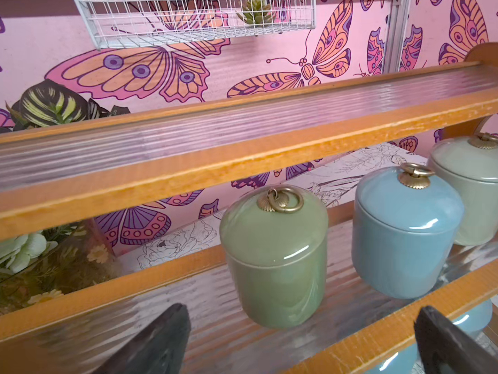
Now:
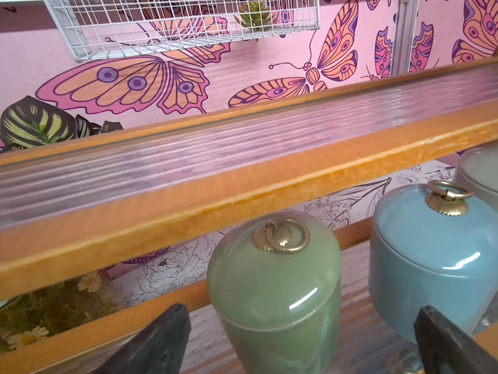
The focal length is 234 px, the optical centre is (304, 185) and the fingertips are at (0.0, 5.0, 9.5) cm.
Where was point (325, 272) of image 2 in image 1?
[314, 233]
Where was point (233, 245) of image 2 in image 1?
[241, 209]
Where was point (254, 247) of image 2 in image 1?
[259, 208]
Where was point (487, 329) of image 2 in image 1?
[445, 286]
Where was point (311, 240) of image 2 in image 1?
[304, 204]
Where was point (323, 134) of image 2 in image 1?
[314, 119]
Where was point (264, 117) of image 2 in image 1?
[261, 106]
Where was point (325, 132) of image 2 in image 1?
[316, 117]
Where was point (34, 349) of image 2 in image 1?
[49, 305]
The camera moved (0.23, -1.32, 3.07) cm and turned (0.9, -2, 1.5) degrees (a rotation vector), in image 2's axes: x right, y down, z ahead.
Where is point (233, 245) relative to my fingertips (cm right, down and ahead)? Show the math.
In image 1: (241, 209)
Lens distortion: small
Without the rotation = (241, 209) rotated by (-0.9, 2, -1.5) degrees = (250, 214)
Shift in y = 214 - 245 = -31 px
Pixels from centre = 214 - 185 = 29 px
Depth = (focal length * move down - pixels from centre * move ahead) / shift = (234 * (-1.32) - 29 * 3.07) / (-31) = (-308.88 - 89.03) / (-31) = -397.91 / (-31) = 12.8 cm
Right of the camera ≈ -3.8 cm
Down from the camera ≈ 3.1 cm
From the fingertips = (right, down, depth) - fingertips = (-3.8, 3.1, 12.8) - (0.0, 5.0, 9.5) = (-3.8, -1.9, 3.3) cm
Between the fingers? no
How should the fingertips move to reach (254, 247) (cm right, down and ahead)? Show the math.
In image 1: (259, 208)
Lens distortion: small
Without the rotation = (259, 208) rotated by (-0.9, 2, -1.5) degrees = (268, 213)
Shift in y = 213 - 247 = -34 px
Pixels from centre = 213 - 185 = 28 px
Depth = (focal length * move down - pixels from centre * move ahead) / shift = (234 * (-1.32) - 28 * 3.07) / (-34) = (-308.88 - 85.96) / (-34) = -394.84 / (-34) = 11.6 cm
Right of the camera ≈ -2.4 cm
Down from the camera ≈ 2.9 cm
From the fingertips = (right, down, depth) - fingertips = (-2.4, 2.9, 11.6) - (0.0, 5.0, 9.5) = (-2.4, -2.1, 2.1) cm
Between the fingers? no
